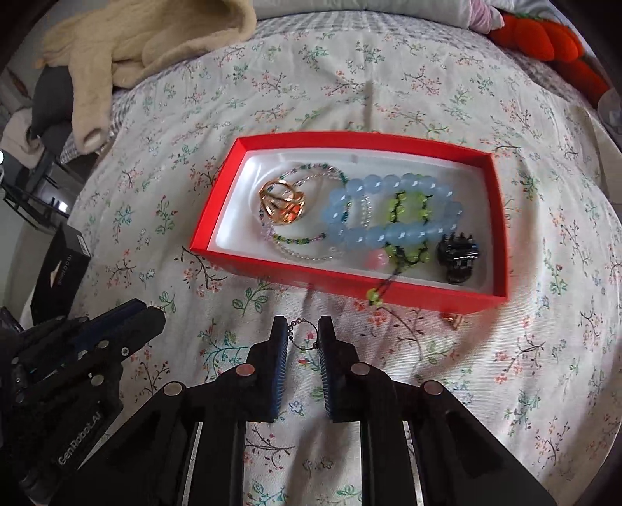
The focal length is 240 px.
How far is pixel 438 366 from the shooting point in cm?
12.7

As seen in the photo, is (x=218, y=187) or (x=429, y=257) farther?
(x=218, y=187)

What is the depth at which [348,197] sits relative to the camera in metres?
0.139

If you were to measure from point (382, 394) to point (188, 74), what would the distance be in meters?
0.545

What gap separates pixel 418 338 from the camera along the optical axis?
0.135 m

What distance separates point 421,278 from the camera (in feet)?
0.377

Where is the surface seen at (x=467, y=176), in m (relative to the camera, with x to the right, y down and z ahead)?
(0.103, -0.055, 0.118)

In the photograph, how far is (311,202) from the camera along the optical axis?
0.496 ft

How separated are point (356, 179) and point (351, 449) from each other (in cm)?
17.1

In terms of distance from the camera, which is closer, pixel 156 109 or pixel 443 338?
pixel 443 338

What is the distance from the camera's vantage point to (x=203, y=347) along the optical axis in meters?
0.169

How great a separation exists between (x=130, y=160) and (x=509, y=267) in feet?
1.525

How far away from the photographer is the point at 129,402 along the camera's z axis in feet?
0.507

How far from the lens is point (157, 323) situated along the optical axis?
0.118m

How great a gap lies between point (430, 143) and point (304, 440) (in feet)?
0.689

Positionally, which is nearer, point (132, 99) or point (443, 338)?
point (443, 338)

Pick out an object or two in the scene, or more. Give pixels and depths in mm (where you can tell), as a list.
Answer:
- cream garment (136,47)
- black box (58,273)
- red box (213,217): 150 mm
- blue bead bracelet (393,210)

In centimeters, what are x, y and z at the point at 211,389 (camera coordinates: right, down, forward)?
(-3.1, 4.2, 6.8)
